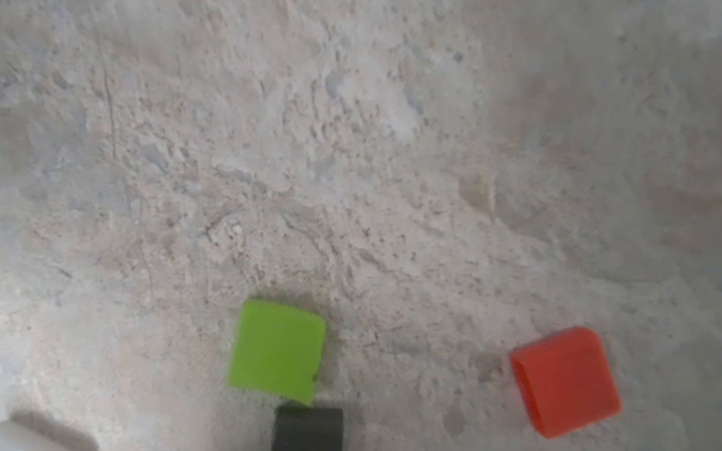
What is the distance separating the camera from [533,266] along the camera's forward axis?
120 mm

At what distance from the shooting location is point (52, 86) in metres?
0.103

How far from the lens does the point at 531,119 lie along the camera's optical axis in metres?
0.120

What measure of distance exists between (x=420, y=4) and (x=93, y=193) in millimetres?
81

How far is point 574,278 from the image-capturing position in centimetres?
12.2

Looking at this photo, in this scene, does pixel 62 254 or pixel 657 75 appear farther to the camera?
pixel 657 75

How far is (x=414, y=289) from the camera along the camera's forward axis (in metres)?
0.116

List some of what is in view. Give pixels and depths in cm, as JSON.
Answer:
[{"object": "marble tabletop", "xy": [273, 2], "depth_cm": 11.1}, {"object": "green cap", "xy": [279, 351], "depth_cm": 10.2}, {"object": "black USB cap", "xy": [307, 448], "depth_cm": 10.3}, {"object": "red cap", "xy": [564, 380], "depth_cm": 11.3}]

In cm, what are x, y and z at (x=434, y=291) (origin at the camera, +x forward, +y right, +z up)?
(11.7, 1.5, -1.4)

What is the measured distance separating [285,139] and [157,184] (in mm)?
29

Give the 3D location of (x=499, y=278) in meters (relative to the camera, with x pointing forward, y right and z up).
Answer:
(0.119, 0.029, -0.011)

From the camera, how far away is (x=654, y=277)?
4.90 inches

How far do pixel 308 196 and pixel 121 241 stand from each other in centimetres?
4.2

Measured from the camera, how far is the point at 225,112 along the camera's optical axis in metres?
0.109

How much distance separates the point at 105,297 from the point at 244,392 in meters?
0.036

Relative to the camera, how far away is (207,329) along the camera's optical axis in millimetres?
108
